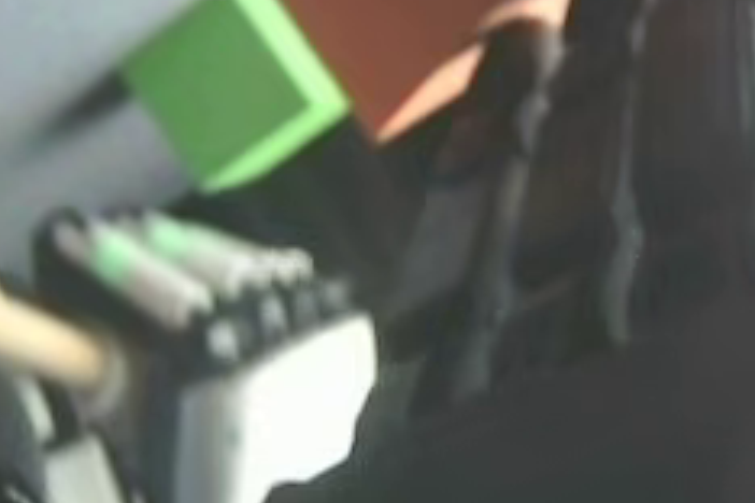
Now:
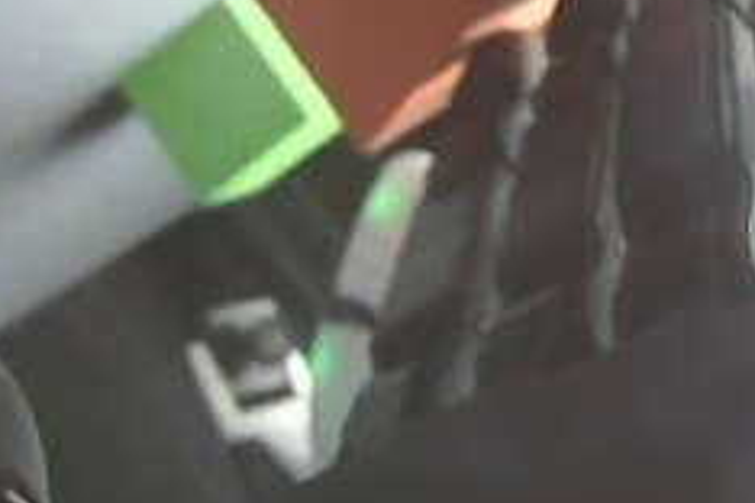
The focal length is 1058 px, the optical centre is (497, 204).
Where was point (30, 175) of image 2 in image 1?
[27, 161]
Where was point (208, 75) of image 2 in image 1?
[210, 60]
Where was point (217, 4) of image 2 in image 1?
out of view
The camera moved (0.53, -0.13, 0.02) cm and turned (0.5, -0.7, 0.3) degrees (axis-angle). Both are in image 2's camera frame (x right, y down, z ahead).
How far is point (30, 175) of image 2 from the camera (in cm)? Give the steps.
Same point in image 1: (27, 161)
Lens distortion: small
With the camera's turn undone = (27, 161) rotated by (-0.5, 0.7, -0.3) degrees = (42, 173)
Parallax in x = 42 - 30 = 12 px
Pixels from centre = 42 - 497 = -455 px
Depth = (focal length * move right - pixels from centre * move ahead) / parallax = (1058 * 0.53 - (-455) * 0.02) / 12 = (560.74 - (-9.1)) / 12 = 569.84 / 12 = 47.5 cm
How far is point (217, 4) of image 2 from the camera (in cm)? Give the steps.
Same point in image 1: out of view, so can't triangulate
Estimated depth ≈ 40.6 cm
